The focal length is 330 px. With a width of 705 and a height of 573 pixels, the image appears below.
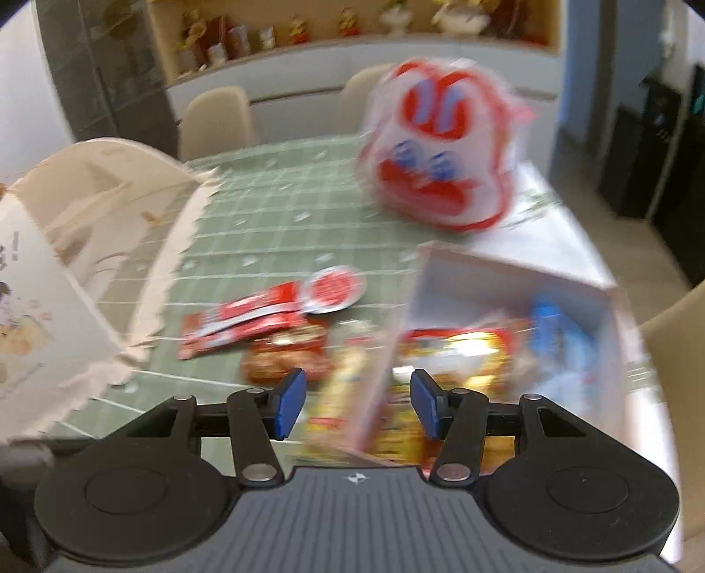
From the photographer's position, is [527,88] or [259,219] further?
[527,88]

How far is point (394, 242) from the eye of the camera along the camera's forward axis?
402 mm

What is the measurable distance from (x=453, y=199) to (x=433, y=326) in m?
0.156

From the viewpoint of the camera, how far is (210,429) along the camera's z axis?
81 millimetres

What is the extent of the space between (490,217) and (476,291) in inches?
4.39

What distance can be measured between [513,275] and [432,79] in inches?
8.86

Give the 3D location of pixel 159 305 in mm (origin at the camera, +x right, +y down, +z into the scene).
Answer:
(-255, 10, 370)

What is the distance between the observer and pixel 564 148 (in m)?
2.282

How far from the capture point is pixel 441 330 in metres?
0.273

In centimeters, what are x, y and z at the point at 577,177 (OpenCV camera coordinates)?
(165.7, -90.4, 194.3)

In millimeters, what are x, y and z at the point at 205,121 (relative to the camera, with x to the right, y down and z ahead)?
(-539, -625, 954)

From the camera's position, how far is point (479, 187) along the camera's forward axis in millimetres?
338

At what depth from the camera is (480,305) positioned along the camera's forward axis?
0.306 meters

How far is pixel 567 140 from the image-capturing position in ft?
7.899

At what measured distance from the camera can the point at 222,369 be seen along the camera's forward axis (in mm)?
304

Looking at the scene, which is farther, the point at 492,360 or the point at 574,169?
the point at 574,169

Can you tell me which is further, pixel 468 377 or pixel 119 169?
pixel 119 169

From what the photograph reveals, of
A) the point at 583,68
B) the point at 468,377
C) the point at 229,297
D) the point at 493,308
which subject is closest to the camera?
the point at 468,377

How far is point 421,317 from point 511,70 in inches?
47.51

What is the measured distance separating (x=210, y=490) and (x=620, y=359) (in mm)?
288

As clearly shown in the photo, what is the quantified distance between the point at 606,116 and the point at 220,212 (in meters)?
3.026

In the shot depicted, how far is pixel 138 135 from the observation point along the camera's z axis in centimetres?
126.5

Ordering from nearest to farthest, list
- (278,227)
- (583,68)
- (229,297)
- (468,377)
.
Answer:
(468,377) < (229,297) < (278,227) < (583,68)
